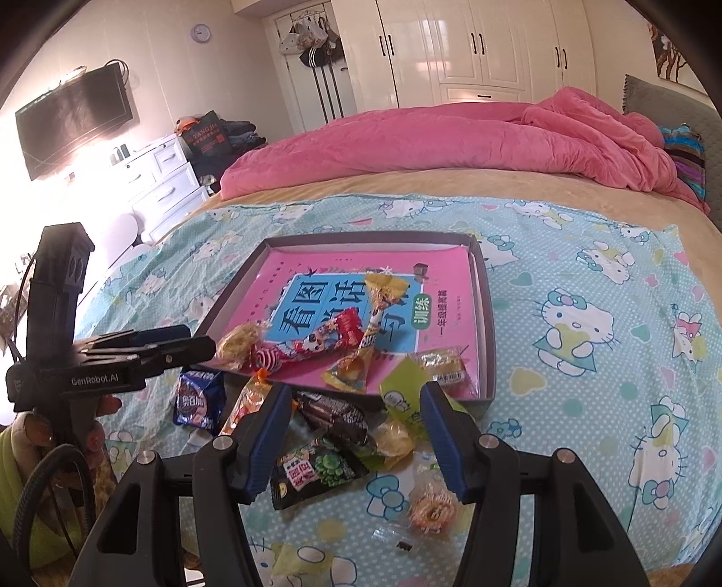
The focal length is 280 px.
Prompt: Looking at this photo, what's the depth of the shallow grey cardboard tray at (483, 289)? [cm]
Response: 27

Prompt: What's the distance to the surface at (253, 527) from the camera position? [cm]
Response: 17

Prompt: Quick one: depth of the surface at (462, 421)? [cm]
Response: 9

Prompt: What's the straight distance from the surface at (550, 271) over to the shallow grey cardboard tray at (483, 289)? [cm]
Response: 12

Prompt: Estimate how far from the lens the surface at (488, 154) is. [cm]
Response: 54

Prompt: how far away is the surface at (213, 114) from the camera in this shot
[cm]
Response: 142

Prompt: Depth of the surface at (550, 271) from the viewer? [cm]
Response: 28

Prompt: I'm wondering how far the surface at (510, 108) is from the surface at (414, 446). [cm]
Response: 138

